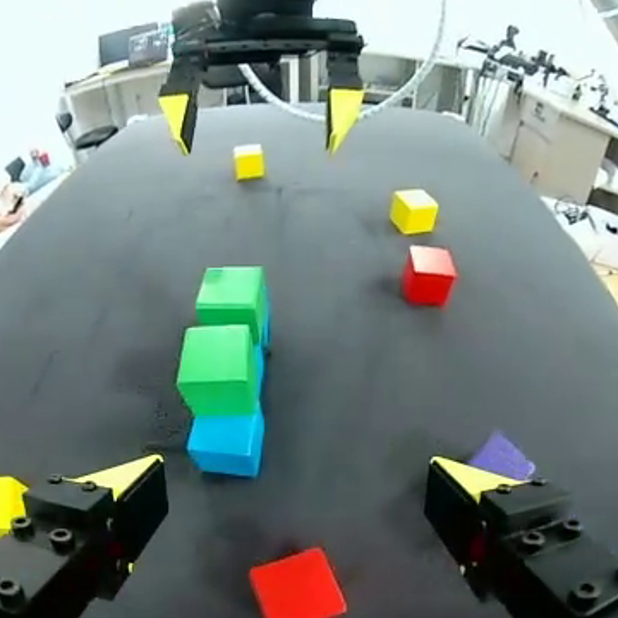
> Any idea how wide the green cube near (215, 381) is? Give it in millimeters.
32 mm
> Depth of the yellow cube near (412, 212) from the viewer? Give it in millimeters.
288 mm
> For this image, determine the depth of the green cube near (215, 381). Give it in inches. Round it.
6 in
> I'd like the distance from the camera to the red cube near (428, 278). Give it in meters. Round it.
0.23 m
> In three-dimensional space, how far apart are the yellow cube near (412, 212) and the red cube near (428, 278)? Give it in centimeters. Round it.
9 cm
